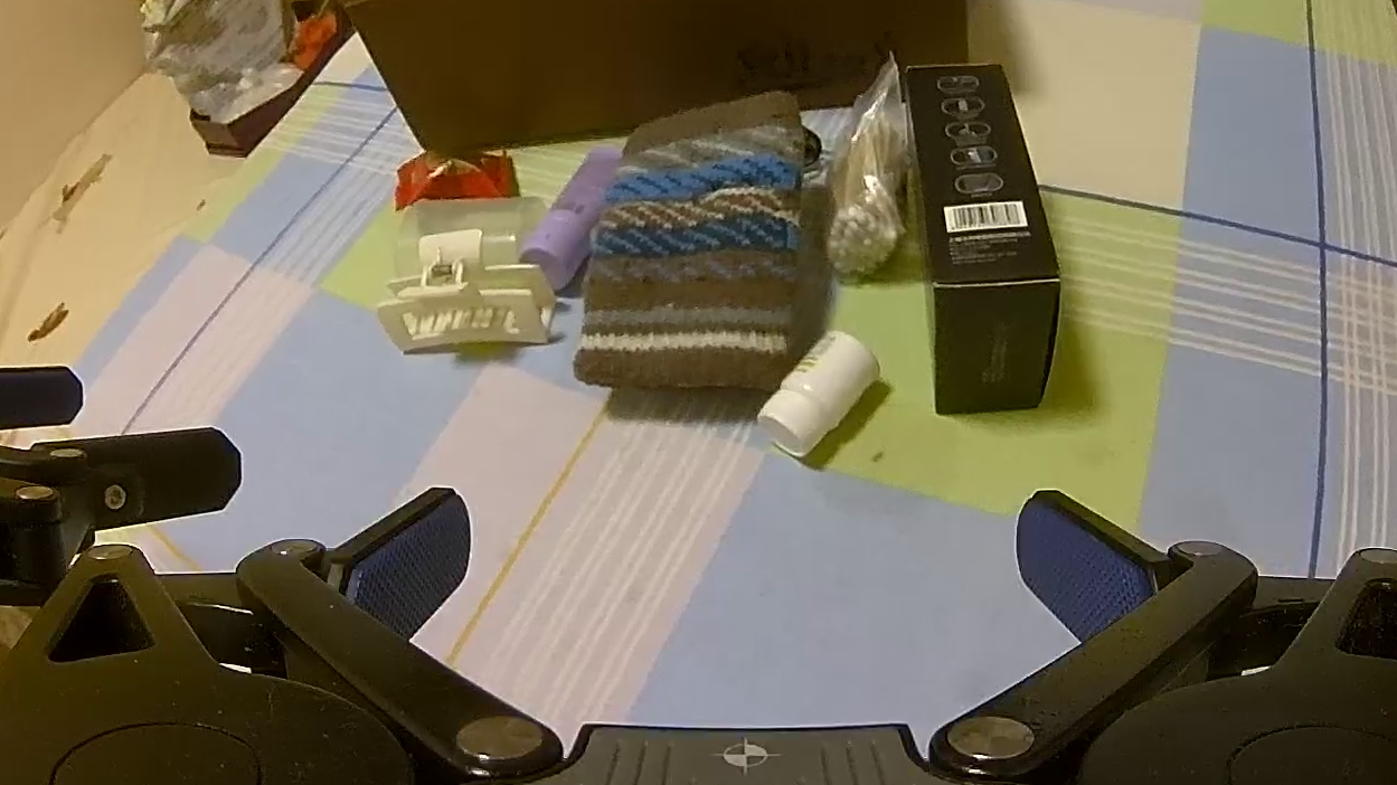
Query: Roughly how long would you say the white bottle is?
Result: 50 millimetres
Query: Can you tell whether the white bottle is broader than 13 millimetres? Return a boolean.
Result: true
Query: How far into the scene is the white bottle, counting from the camera?
Result: 307 millimetres
